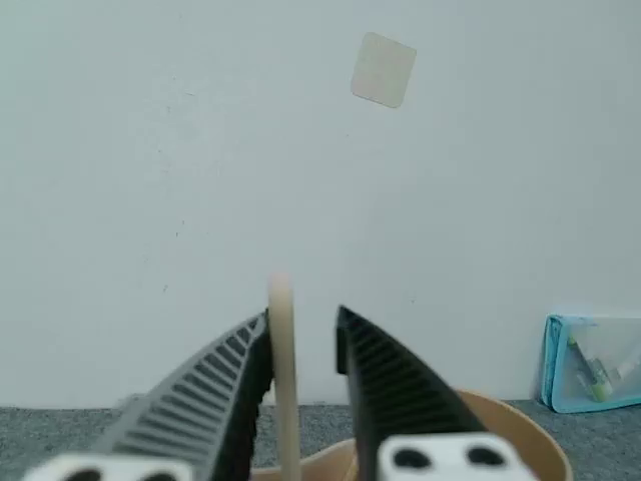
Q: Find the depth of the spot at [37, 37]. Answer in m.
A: 0.312 meters
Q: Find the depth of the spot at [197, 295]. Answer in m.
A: 0.400 meters
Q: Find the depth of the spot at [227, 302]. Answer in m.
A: 0.412 meters
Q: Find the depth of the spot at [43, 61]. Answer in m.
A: 0.316 meters
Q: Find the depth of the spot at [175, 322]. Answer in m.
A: 0.399 meters
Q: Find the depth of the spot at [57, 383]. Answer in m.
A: 0.374 meters
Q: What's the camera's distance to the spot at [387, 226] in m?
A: 0.436 meters
